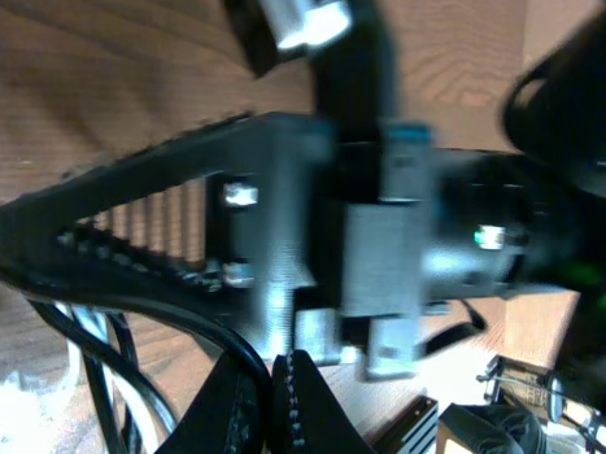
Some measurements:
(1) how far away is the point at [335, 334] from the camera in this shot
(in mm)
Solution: It's about 106 millimetres away.
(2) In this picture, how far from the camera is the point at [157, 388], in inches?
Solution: 10.3 inches.
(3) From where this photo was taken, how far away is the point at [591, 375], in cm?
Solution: I'd estimate 13.4 centimetres.
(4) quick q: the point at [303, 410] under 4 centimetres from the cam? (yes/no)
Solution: No
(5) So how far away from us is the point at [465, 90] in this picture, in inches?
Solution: About 22.9 inches.
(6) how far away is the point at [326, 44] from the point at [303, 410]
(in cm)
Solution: 10.0 centimetres or so.
